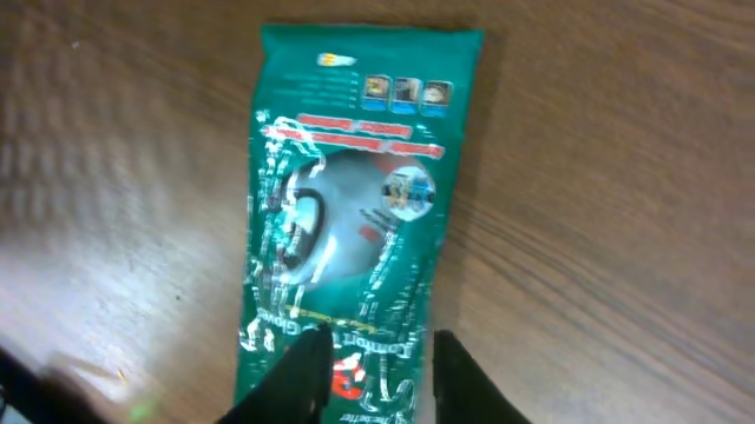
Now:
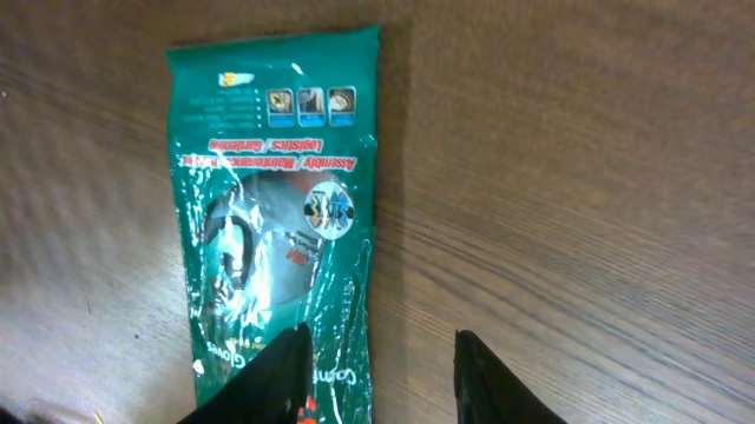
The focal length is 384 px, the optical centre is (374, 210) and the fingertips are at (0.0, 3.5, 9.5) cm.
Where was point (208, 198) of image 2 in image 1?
[286, 169]
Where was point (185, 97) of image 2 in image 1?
[280, 71]
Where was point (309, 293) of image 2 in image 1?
[376, 268]
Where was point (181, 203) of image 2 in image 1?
[254, 170]
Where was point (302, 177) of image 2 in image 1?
[386, 159]
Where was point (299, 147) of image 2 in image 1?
[387, 131]
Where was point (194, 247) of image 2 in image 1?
[260, 214]
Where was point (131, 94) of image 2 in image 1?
[214, 62]
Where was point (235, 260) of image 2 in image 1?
[303, 231]
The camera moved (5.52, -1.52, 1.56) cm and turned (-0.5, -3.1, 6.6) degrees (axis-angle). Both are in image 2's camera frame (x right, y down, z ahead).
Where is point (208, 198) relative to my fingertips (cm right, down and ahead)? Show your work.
Match in image 1: (286, 169)
Lens distortion: small
Without the rotation = (286, 169) rotated by (0.5, 3.1, -6.6) degrees = (303, 175)
Shift in x = 303 − 208 = 95 px
Pixels from centre = 303 − 374 = -71 px
Depth = (focal length × move right − pixels from centre × move ahead) / shift = (384 × 5.52 − (-71) × 1.56) / 95 = (2119.68 − (-110.76)) / 95 = 2230.44 / 95 = 23.5 cm
Right of the camera = (x − centre x) × depth / focal length = (208 − 374) × 23.5 / 384 = -10.2 cm
Down from the camera = (y − centre y) × depth / focal length = (198 − 210) × 23.5 / 384 = -0.7 cm
From the fingertips = (right, down, depth) − fingertips = (-10.2, -0.7, 23.5) − (0.0, 3.5, 9.5) = (-10.2, -4.2, 14.0) cm
Is that point where the fingertips would close? no
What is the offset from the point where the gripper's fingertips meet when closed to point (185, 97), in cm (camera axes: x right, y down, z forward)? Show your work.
Match in image 1: (280, 71)
Lens distortion: small
Without the rotation = (280, 71) rotated by (0.5, 3.1, -6.6) degrees = (286, 79)
Shift in x = 286 − 185 = 101 px
Pixels from centre = 286 − 374 = -88 px
Depth = (focal length × move right − pixels from centre × move ahead) / shift = (384 × 5.52 − (-88) × 1.56) / 101 = (2119.68 − (-137.28)) / 101 = 2256.96 / 101 = 22.3 cm
Right of the camera = (x − centre x) × depth / focal length = (185 − 374) × 22.3 / 384 = -11.0 cm
Down from the camera = (y − centre y) × depth / focal length = (97 − 210) × 22.3 / 384 = -6.6 cm
From the fingertips = (right, down, depth) − fingertips = (-11.0, -6.6, 22.3) − (0.0, 3.5, 9.5) = (-11.0, -10.1, 12.8) cm
Is that point where the fingertips would close? no
